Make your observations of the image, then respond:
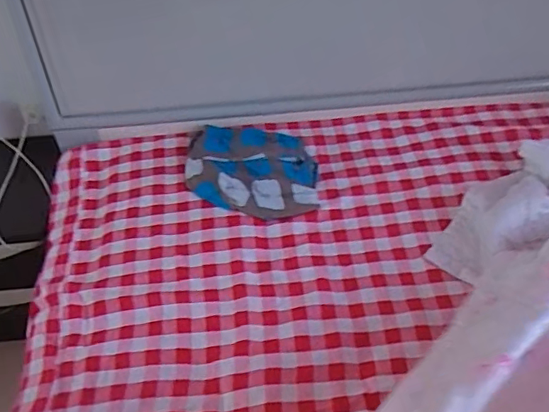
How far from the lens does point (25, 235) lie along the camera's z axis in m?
1.063

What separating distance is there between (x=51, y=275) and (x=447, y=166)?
2.548 ft

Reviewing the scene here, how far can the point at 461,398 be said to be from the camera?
0.555 meters

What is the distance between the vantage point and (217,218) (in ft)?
3.235

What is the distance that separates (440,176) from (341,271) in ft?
0.960

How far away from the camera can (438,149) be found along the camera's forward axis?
3.537 ft

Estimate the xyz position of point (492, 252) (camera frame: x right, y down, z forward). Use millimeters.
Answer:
(352, 76, 860)

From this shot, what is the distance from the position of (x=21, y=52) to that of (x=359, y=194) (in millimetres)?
805

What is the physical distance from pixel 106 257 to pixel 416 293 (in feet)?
1.801

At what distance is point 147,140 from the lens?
1.136m

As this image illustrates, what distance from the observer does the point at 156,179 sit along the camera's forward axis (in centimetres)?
107.1

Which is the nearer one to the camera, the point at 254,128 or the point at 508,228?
the point at 508,228

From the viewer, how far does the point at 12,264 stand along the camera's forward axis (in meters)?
1.117

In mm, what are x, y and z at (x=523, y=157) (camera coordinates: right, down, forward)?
(474, -91, 1024)

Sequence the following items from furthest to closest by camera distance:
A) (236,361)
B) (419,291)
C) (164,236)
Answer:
(164,236)
(419,291)
(236,361)

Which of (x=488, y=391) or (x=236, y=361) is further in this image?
(x=236, y=361)

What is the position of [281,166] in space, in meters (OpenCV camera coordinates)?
(0.012, -0.075, 1.037)

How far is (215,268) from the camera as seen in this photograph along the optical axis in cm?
91.2

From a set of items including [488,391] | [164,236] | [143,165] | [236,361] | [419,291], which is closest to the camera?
[488,391]

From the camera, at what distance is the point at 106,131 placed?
1.140 meters

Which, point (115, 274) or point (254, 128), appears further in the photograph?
point (254, 128)

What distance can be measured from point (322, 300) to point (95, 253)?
426mm

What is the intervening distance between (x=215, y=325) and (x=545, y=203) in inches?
22.74
